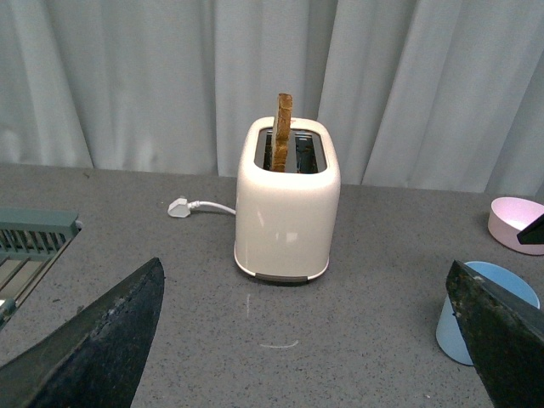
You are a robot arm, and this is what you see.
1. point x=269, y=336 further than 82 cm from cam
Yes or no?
no
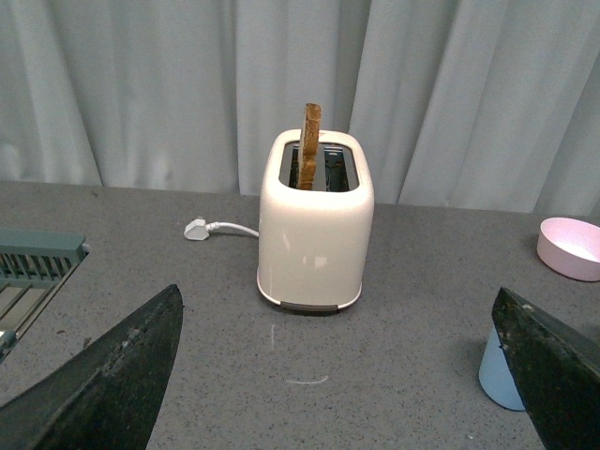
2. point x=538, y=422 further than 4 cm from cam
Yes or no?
yes
